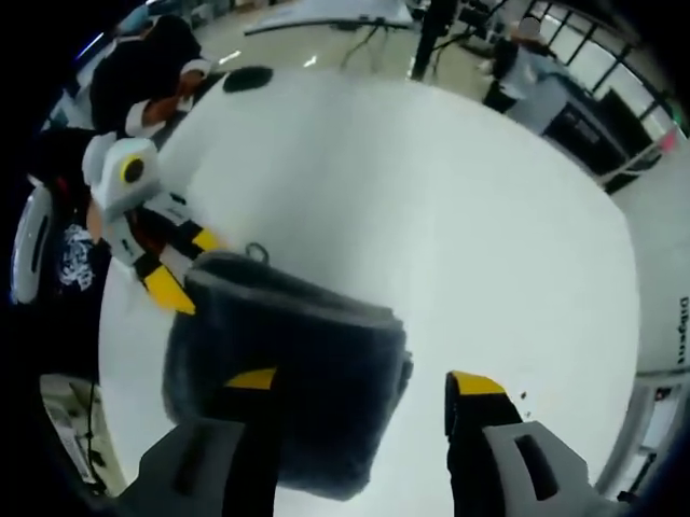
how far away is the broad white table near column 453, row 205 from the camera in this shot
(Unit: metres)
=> 0.237 m
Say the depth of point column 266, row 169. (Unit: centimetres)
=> 22.9 cm
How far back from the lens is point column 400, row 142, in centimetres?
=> 25.3 cm
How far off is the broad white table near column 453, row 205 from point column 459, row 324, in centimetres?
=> 13.1 cm
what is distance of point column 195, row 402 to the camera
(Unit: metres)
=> 0.127 m
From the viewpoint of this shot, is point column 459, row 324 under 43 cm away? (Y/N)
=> Y
